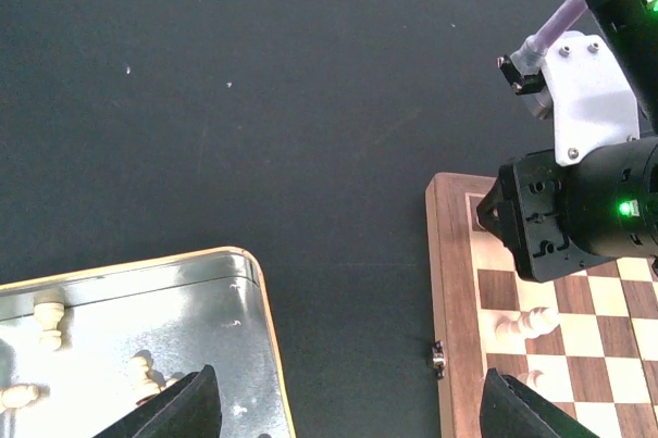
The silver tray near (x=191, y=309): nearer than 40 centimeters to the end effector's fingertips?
yes
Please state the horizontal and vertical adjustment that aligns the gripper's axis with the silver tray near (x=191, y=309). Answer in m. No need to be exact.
The in-plane displacement from the gripper axis to the silver tray near (x=191, y=309) amounts to 0.11 meters left and 0.09 meters down.
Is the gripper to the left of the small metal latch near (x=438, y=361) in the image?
yes
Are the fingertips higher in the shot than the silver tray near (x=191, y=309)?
No.
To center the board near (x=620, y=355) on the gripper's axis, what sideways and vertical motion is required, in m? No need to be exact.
To line the gripper up with the board near (x=620, y=355) in its own frame, it should move 0.19 meters right and 0.13 meters down.
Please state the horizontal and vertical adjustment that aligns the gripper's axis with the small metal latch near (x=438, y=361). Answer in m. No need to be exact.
It's 0.06 meters right and 0.12 meters down in the gripper's frame.
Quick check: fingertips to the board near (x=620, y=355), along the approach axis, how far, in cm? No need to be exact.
The board near (x=620, y=355): 17 centimeters.
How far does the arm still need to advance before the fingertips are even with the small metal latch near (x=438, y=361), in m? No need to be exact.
The small metal latch near (x=438, y=361): 0.16 meters.
